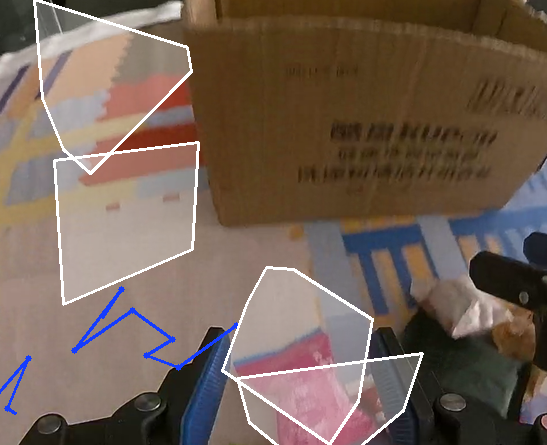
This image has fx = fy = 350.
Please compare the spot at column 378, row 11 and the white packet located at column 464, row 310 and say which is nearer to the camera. The white packet located at column 464, row 310 is nearer the lens.
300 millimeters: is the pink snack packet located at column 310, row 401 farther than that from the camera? no
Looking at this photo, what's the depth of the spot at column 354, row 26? Roughly 122 millimeters.
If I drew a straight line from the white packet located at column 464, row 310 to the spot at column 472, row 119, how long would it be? Close to 105 millimeters.
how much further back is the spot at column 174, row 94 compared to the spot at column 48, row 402 My estimate is 163 millimeters.
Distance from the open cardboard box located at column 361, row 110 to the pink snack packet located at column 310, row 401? Around 144 millimeters, point to point.
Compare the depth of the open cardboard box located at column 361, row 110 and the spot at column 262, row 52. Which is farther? The open cardboard box located at column 361, row 110 is more distant.
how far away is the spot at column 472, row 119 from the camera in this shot Depth: 161 millimeters.
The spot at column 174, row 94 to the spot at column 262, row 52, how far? 238 millimeters or so.
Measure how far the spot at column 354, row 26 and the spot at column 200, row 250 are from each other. About 171 millimeters apart.
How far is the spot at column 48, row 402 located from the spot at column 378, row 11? My estimate is 377 millimeters.
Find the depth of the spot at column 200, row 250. 236 millimeters, roughly.
